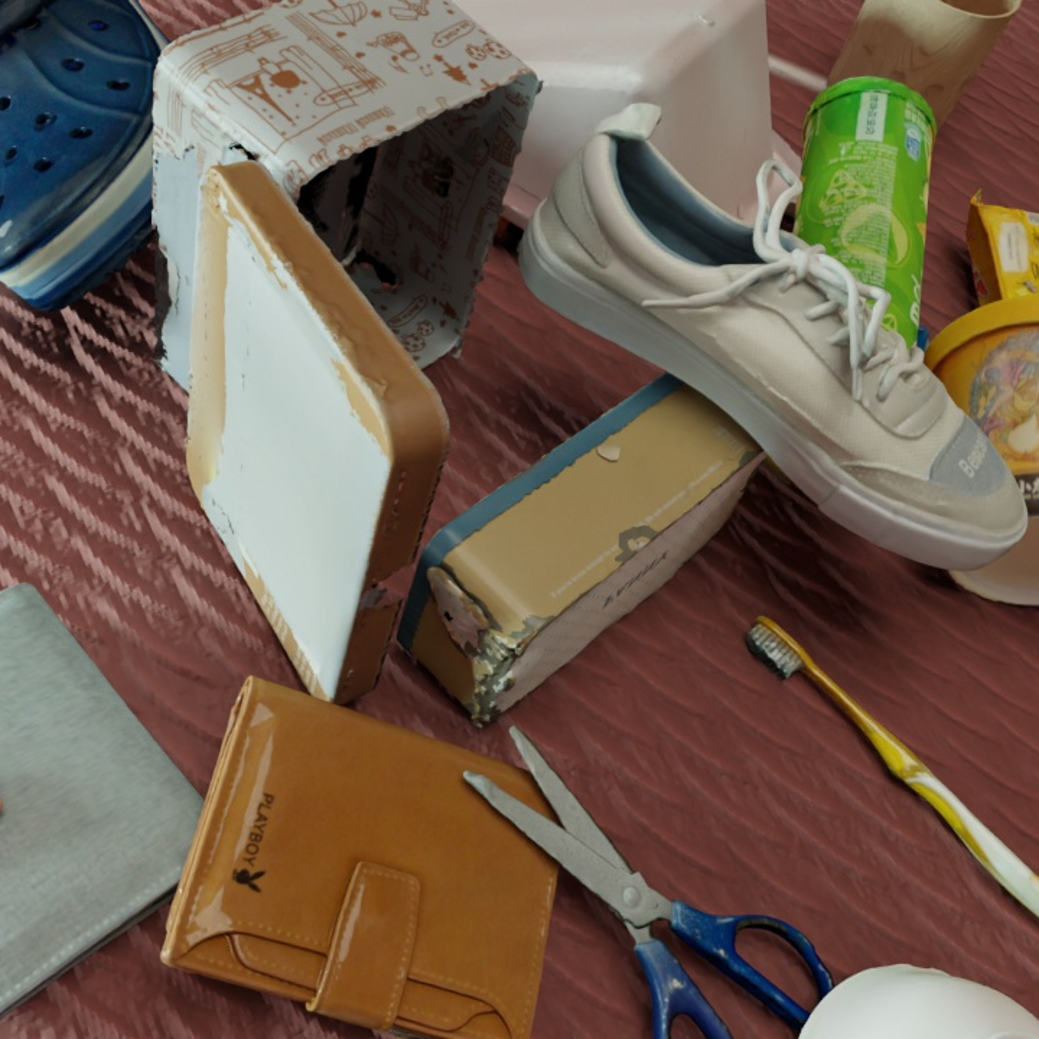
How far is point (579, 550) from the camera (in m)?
0.53
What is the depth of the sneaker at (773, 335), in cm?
53.5
